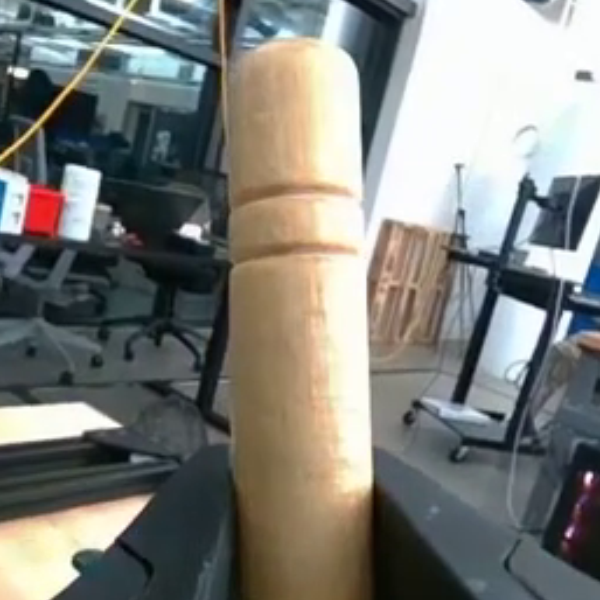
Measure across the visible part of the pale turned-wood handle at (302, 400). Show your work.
Physical size ≈ 1.6 cm
Edges: (232, 402), (370, 399)
Apparent size = √((370 − 232)² + (402 − 399)²) = 138 px
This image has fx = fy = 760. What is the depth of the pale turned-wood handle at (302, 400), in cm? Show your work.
Distance from the camera = focal length × physical size / apparent size = 760 × 1.6 / 138 = 8.8 cm
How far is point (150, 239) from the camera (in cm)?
283.6
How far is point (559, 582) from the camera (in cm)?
6.6
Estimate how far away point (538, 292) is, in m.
3.39
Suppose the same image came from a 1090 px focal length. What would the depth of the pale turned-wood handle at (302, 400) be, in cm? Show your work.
Distance from the camera = focal length × physical size / apparent size = 1090 × 1.6 / 138 = 12.6 cm
